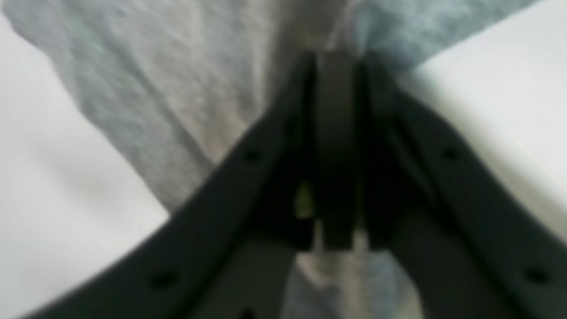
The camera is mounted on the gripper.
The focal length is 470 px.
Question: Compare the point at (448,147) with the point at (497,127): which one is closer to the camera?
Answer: point at (448,147)

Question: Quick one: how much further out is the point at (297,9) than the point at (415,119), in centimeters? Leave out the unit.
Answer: 3.3

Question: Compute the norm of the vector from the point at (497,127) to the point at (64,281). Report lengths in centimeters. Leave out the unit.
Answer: 15.8

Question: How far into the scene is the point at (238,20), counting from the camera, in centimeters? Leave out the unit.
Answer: 12.8

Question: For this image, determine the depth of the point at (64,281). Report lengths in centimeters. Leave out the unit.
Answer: 18.6

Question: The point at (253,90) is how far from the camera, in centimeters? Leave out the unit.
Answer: 13.1

